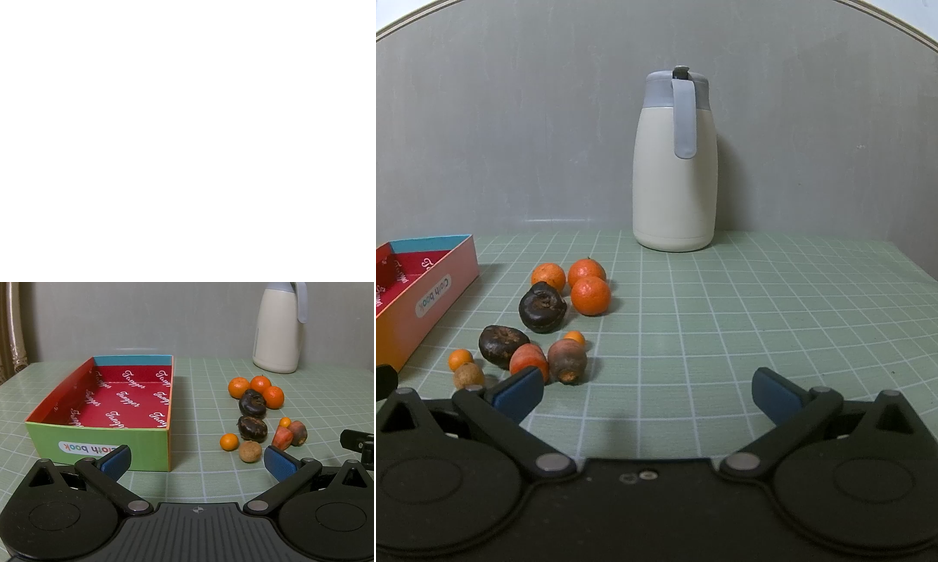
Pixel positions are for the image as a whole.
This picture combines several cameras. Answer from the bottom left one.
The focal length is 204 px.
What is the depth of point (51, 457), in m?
0.183
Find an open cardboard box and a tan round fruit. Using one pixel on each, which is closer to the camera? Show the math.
Open cardboard box: at (100, 443), depth ≈ 17.5 cm
Tan round fruit: at (249, 451), depth ≈ 21.0 cm
Comparison: 17.5 < 21.0
Closer: open cardboard box
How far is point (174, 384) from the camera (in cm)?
40.5
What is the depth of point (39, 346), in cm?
54.5
